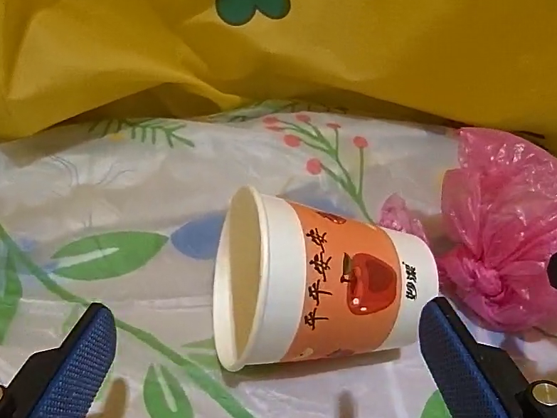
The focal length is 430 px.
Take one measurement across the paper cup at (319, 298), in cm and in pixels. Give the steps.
True span ≈ 5.6 cm
Endpoints: (301, 360), (343, 217)
Span in pixels = √((343 − 301)² + (360 − 217)²) = 149 px
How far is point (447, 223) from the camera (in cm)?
21.5
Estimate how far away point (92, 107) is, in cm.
25.1
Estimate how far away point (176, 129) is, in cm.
27.8
